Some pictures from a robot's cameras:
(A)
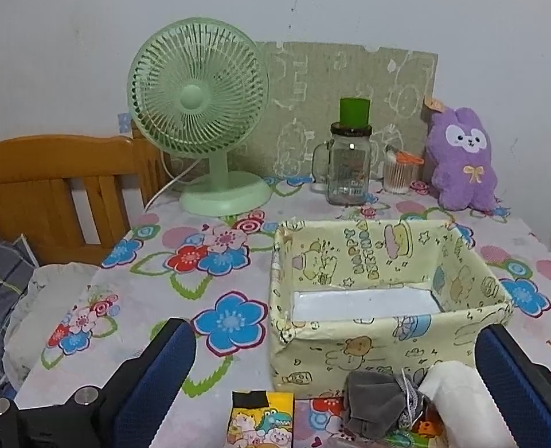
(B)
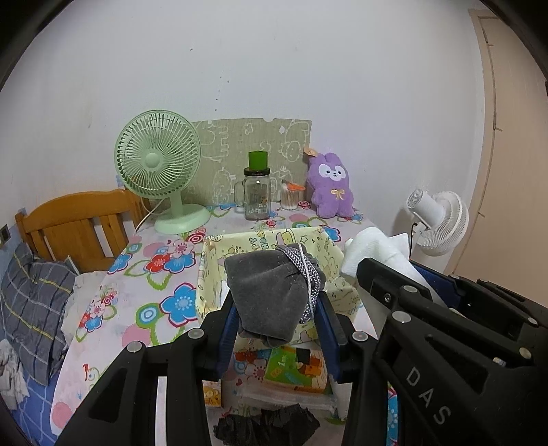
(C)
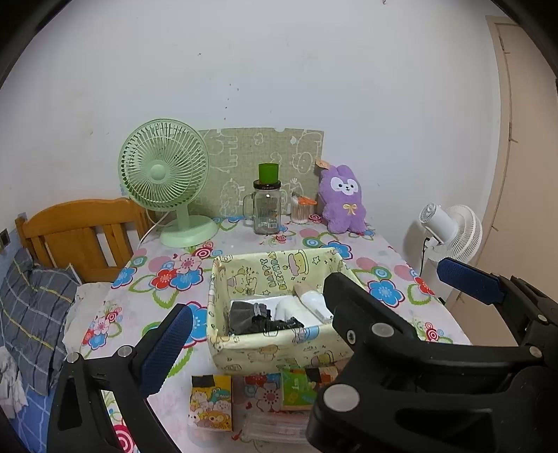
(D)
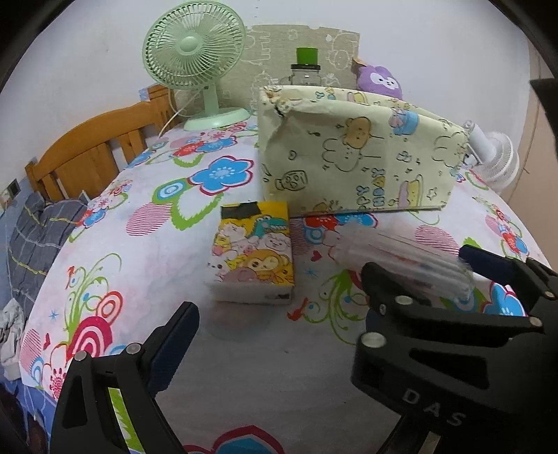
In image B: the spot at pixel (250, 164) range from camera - 52.9 cm.
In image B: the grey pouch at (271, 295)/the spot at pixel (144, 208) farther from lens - The spot at pixel (144, 208).
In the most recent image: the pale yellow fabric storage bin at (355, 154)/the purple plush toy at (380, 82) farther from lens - The purple plush toy.
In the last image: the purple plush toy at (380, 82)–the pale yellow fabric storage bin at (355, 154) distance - 51.4 cm.
